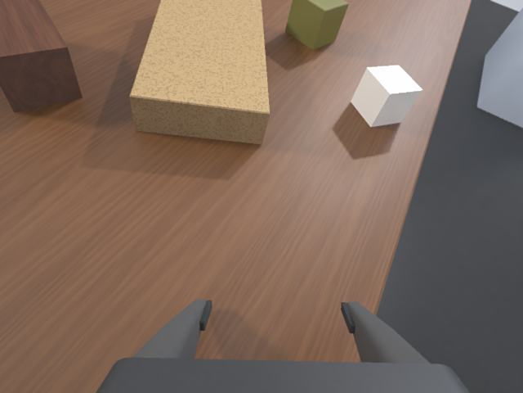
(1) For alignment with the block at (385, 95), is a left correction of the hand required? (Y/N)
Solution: N
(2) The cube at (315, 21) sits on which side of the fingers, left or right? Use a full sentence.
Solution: Relative to my fingers, the cube at (315, 21) is on my right.
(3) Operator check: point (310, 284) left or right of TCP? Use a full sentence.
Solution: The lateral correction needed for point (310, 284) is to the right.
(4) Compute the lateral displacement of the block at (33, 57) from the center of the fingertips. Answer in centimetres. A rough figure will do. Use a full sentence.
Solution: Compared with the fingertips, the block at (33, 57) sits off to the side by 15cm to the left.
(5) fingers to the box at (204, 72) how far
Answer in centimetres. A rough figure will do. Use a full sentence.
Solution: The Euclidean distance from the gripper fingertips to the box at (204, 72) is 17cm.
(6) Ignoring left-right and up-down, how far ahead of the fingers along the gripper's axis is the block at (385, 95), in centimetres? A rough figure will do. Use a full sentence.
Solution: The approach-axis offset between the TCP and the block at (385, 95) is 13cm.
